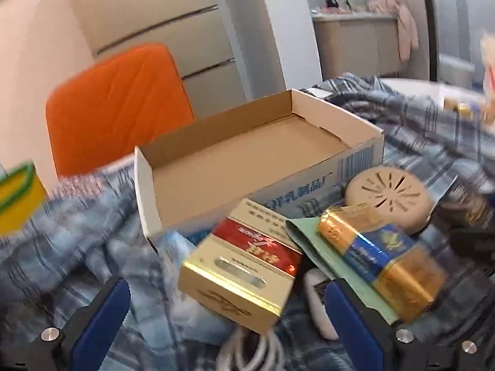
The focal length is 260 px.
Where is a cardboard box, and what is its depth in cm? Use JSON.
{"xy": [241, 272], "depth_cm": 13.3}
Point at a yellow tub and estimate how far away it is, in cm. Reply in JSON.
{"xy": [7, 202], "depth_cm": 26.7}
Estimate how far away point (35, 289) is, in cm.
16.5
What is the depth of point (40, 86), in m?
1.095
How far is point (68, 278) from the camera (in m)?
0.205
